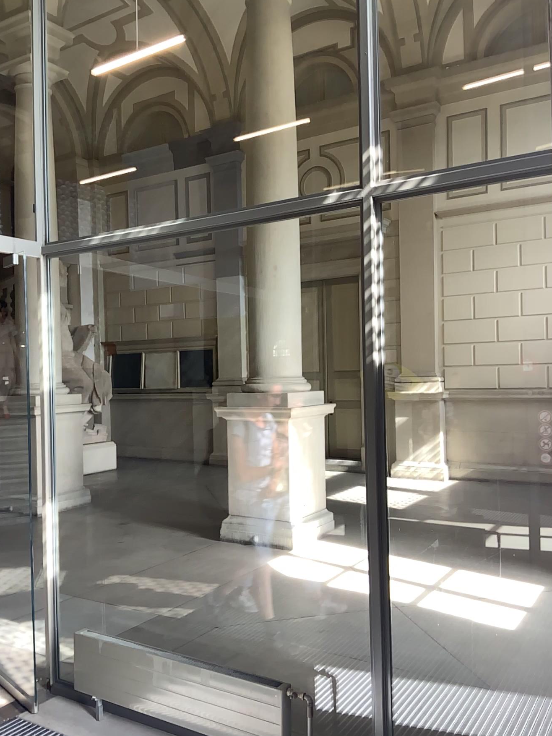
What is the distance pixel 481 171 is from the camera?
236cm

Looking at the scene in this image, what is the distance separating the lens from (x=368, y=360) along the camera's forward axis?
250 cm

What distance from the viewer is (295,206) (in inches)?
108

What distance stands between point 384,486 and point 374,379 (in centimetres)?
41

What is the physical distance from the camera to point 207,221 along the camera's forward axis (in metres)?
2.97

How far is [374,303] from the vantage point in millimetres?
2491

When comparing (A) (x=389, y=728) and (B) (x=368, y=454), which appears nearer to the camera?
(B) (x=368, y=454)

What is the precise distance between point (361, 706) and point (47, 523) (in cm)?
185

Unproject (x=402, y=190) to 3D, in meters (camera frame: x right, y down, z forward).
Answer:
(0.48, -0.67, 2.53)

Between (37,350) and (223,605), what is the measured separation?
7.43 feet

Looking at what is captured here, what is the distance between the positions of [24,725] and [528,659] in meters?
2.62

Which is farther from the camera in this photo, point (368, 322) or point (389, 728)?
point (389, 728)

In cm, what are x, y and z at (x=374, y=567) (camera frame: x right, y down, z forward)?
(38, 77, 257)

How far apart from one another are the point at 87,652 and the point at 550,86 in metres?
3.07

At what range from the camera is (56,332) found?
365 centimetres

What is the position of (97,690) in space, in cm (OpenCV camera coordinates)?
(-87, 157, 326)

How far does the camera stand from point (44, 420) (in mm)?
3549

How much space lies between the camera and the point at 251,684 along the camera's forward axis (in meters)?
2.77

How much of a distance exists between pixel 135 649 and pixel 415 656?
1.60 meters

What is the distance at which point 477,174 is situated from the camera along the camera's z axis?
2.36 meters
